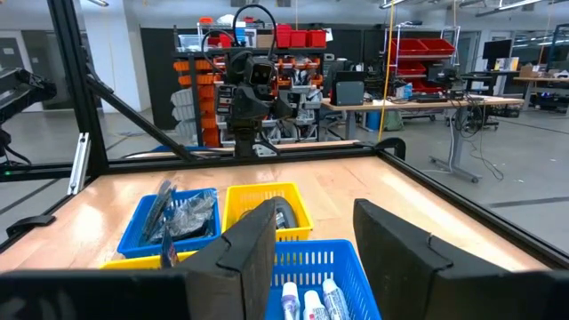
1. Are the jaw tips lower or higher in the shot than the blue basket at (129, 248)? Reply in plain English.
The jaw tips are higher in the shot.
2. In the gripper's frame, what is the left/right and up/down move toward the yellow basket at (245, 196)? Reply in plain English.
You'd move 3.1 in to the left and 6.5 in down.
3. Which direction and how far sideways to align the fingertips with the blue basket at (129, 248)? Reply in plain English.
Maybe 7.8 in to the left.
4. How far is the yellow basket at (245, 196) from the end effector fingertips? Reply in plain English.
approx 15.0 in
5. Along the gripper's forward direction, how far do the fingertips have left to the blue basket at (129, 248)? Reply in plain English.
7.3 in more.
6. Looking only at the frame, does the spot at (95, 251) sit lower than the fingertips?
Yes.
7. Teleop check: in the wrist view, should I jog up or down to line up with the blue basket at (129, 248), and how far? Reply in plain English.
Approximately 6.3 in down.
